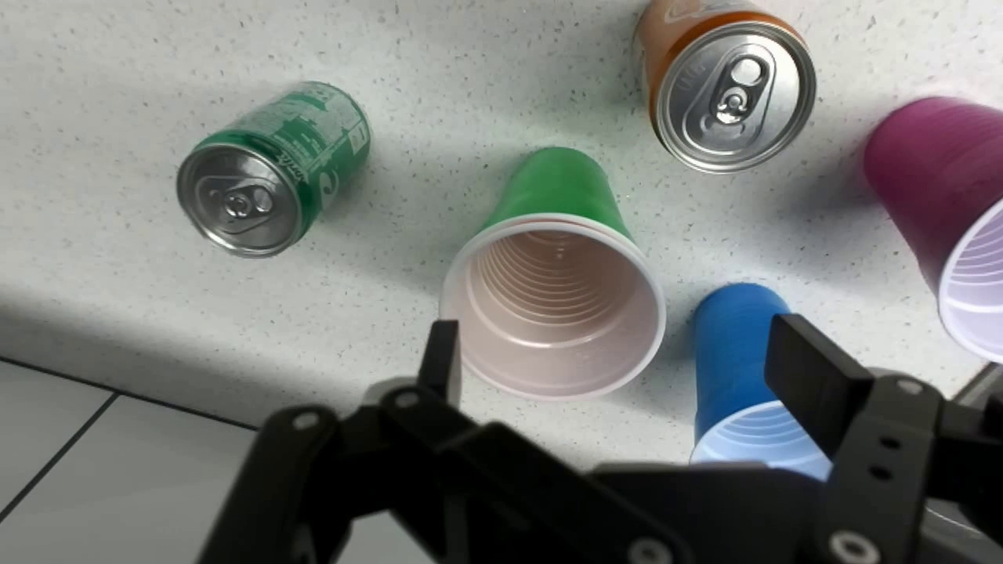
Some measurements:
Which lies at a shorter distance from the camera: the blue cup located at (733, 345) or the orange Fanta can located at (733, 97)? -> the orange Fanta can
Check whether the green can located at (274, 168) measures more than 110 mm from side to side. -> no
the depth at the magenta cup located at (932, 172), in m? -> about 0.240 m
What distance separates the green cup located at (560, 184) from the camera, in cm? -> about 25.7 cm
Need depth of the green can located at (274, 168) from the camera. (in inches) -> about 9.5 in
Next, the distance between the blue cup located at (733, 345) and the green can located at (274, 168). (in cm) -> about 25.1 cm
